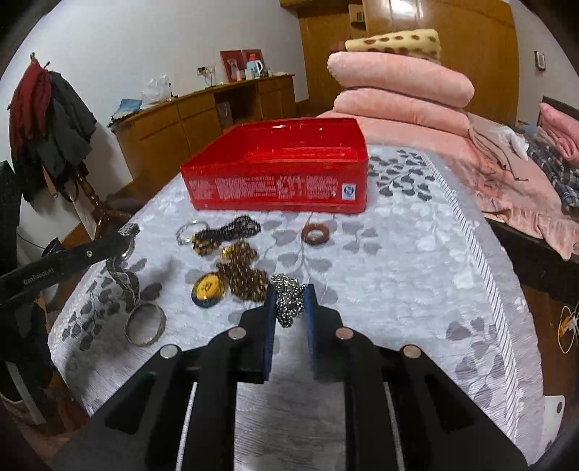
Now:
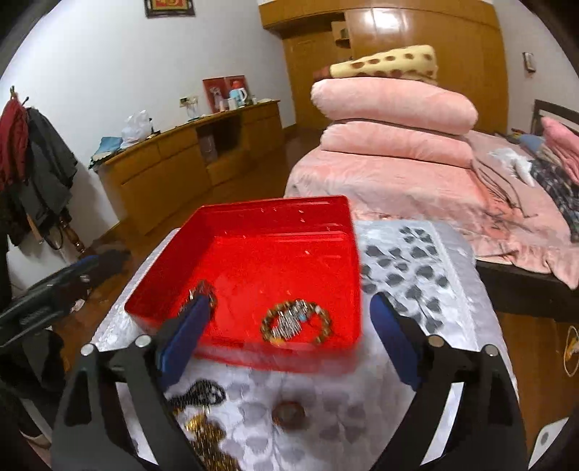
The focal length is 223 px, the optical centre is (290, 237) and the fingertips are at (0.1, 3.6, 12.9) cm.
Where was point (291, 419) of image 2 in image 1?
[317, 239]
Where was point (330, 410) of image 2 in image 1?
[350, 233]
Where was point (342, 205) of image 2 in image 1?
[354, 125]
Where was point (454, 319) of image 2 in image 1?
[440, 196]
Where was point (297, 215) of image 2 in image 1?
[317, 132]
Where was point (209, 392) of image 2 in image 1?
[246, 226]
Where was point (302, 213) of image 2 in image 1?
[321, 130]
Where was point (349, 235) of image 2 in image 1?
[358, 144]
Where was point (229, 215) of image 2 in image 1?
[262, 131]
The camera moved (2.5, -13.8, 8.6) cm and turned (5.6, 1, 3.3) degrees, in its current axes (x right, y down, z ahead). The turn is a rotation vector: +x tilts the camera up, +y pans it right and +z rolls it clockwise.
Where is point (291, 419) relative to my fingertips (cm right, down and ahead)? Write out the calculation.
Match in image 1: (317, 239)
Lens distortion: too large to triangulate
Depth: about 14.8 cm
Right of the camera: about 0.0 cm
Down from the camera: about 16.1 cm
Offset = (right, down, depth) - fingertips = (0.0, 16.1, 14.8) - (0.1, 3.6, 12.9) = (-0.1, 12.5, 1.9) cm
Between the fingers? no
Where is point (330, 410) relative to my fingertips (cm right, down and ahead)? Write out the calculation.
Match in image 1: (350, 233)
Lens distortion: too large to triangulate
Depth: about 15.1 cm
Right of the camera: about 3.6 cm
Down from the camera: about 15.3 cm
Offset = (right, down, depth) - fingertips = (3.6, 15.3, 15.1) - (0.1, 3.6, 12.9) = (3.5, 11.7, 2.2) cm
Between the fingers? no
